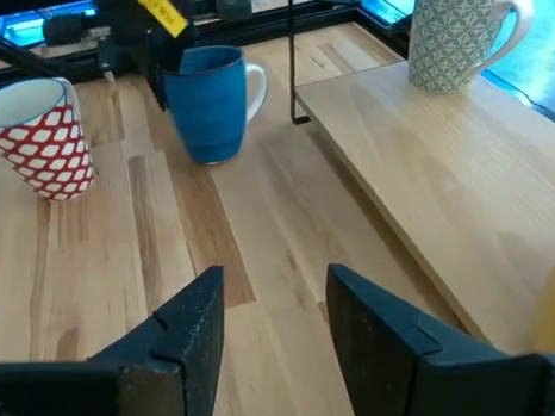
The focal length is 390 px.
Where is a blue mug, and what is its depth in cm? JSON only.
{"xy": [205, 89], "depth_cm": 36.2}
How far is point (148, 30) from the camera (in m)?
0.341
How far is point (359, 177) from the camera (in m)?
0.342
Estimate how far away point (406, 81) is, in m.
0.428
